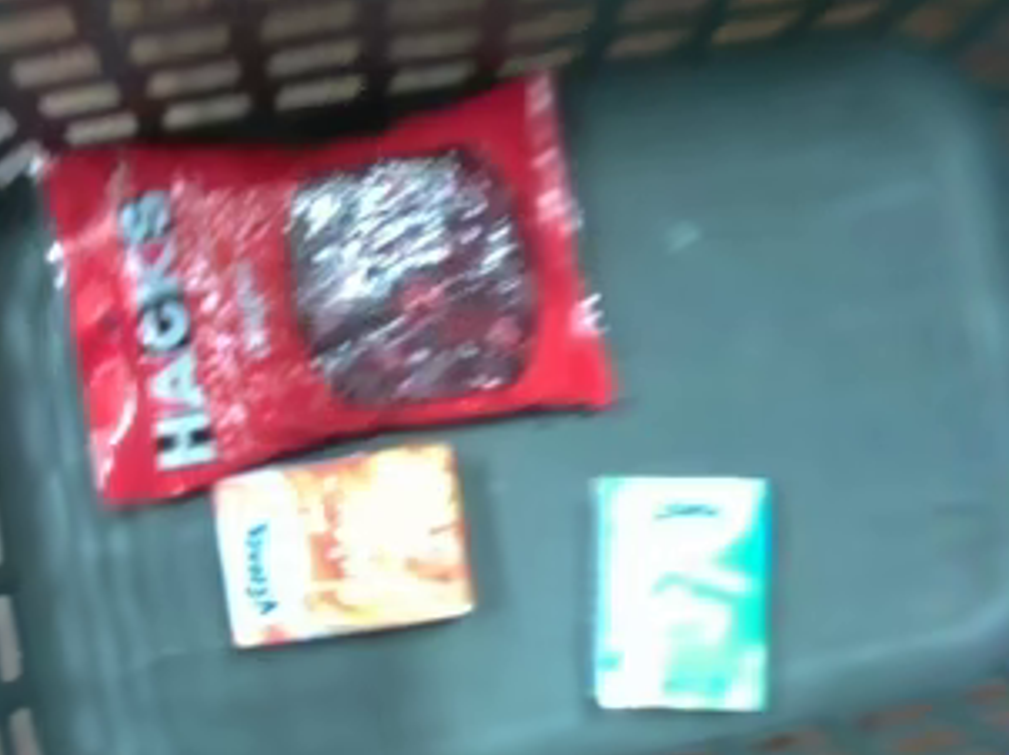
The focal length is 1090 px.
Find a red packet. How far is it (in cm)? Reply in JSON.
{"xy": [322, 288], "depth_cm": 33.5}
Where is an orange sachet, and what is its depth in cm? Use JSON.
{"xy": [345, 546], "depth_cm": 34.1}
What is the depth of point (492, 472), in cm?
36.5
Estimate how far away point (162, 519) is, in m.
0.358
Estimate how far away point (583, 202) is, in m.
0.371
